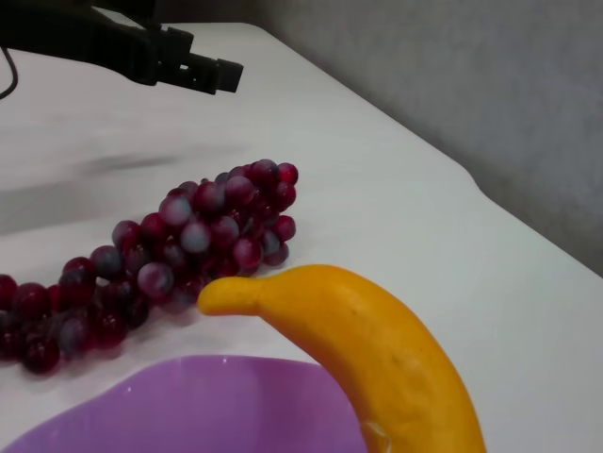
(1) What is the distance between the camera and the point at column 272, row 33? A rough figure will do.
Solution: That's 82cm.
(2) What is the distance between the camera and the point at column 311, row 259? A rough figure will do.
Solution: That's 43cm.
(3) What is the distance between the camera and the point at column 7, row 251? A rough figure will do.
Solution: That's 36cm.
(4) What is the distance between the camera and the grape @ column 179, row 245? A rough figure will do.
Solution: That's 34cm.
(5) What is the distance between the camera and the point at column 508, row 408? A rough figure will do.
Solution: That's 36cm.
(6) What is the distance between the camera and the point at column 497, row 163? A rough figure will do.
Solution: That's 59cm.
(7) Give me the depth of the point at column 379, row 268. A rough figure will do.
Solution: It's about 44cm away.
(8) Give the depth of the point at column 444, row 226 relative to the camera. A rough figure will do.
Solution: Estimated at 51cm.
